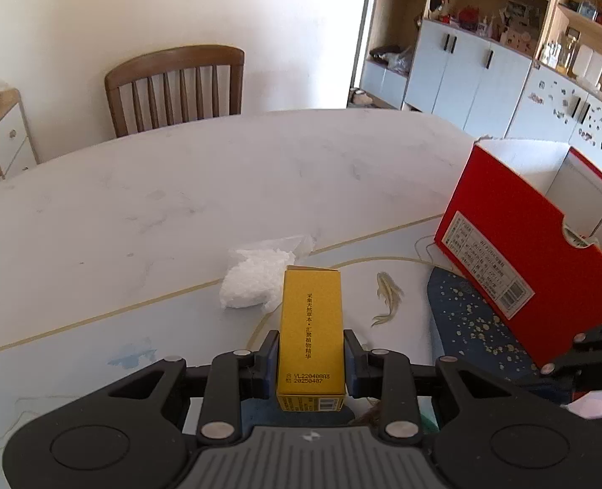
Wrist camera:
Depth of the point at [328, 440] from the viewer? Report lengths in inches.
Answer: 2.1 inches
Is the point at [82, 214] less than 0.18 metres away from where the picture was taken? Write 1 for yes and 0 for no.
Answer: 0
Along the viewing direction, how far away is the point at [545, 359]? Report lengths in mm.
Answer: 185 millimetres
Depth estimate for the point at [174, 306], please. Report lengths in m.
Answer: 0.211 metres
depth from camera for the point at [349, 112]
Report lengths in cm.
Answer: 50.2 centimetres
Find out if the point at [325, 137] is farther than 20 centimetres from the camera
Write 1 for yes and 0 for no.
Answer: 1
